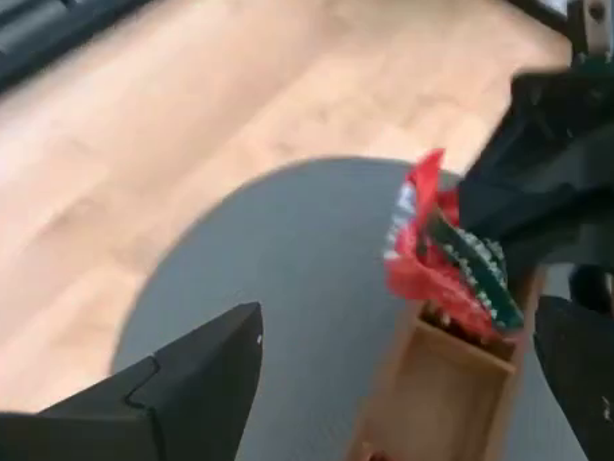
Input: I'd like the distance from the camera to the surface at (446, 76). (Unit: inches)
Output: 16.4 inches, roughly.
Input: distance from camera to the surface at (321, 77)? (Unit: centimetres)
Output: Its depth is about 40.6 centimetres.
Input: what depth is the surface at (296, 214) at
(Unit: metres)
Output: About 0.342 metres from the camera.
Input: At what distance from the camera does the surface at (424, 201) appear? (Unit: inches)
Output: Around 5.6 inches.
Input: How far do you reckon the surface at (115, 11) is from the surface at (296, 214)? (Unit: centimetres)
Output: It comes to 25.6 centimetres.
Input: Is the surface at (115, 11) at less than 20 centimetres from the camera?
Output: No
